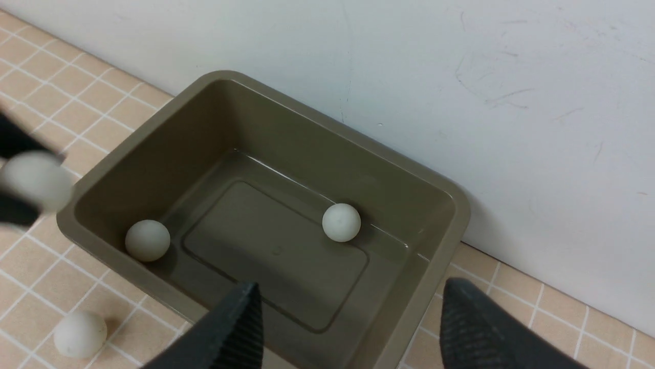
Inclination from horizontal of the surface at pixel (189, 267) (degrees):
0
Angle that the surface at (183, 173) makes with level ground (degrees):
79
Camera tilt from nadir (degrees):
36
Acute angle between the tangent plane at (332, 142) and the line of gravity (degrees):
7
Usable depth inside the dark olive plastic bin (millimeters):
94
